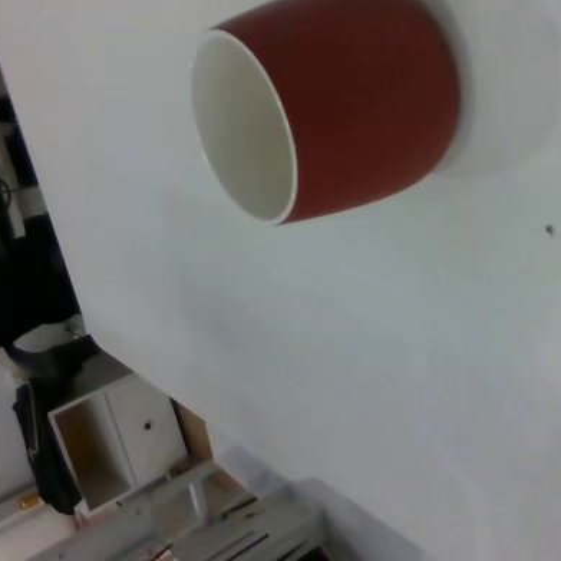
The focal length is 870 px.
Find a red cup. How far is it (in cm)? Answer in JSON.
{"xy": [327, 91], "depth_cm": 32.3}
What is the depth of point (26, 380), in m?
3.208
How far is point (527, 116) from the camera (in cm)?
34.5
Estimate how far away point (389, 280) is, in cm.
46.3
